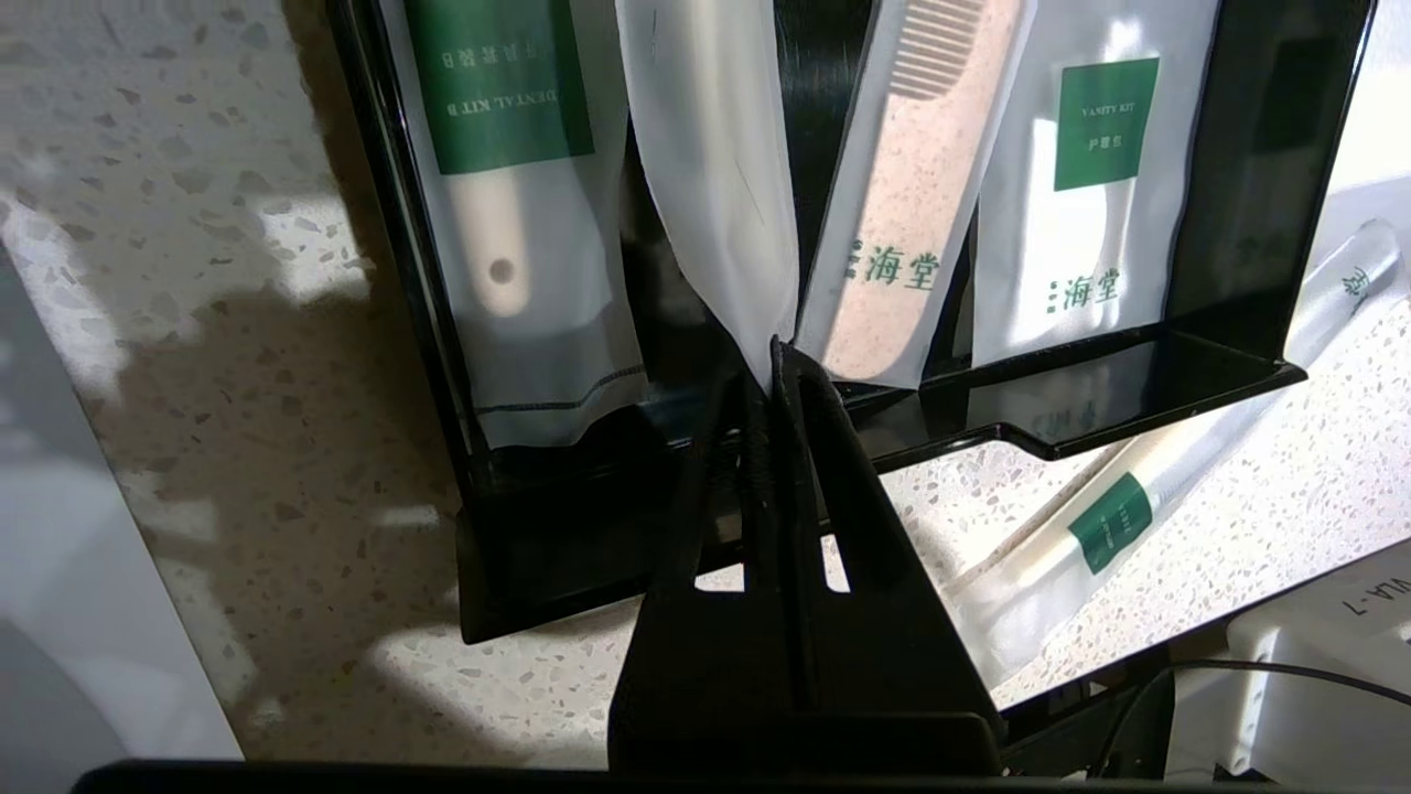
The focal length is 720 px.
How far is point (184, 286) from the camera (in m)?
0.14
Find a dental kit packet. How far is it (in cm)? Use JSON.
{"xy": [519, 222], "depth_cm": 13.5}
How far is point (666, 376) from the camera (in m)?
0.16
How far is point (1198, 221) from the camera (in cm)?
19.8
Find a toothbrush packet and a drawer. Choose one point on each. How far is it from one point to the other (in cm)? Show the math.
Toothbrush packet: at (706, 167), depth: about 13.0 cm
Drawer: at (1234, 364), depth: about 18.7 cm
Difference across the image: about 14.3 cm
Depth difference = 18.7 - 13.0 = 5.7 cm
Total distance = sqrt(difference across the image^2 + depth difference^2) = sqrt(14.3^2 + 5.7^2) = 15.4 cm
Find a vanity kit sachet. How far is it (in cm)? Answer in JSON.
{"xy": [1086, 199], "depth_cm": 18.0}
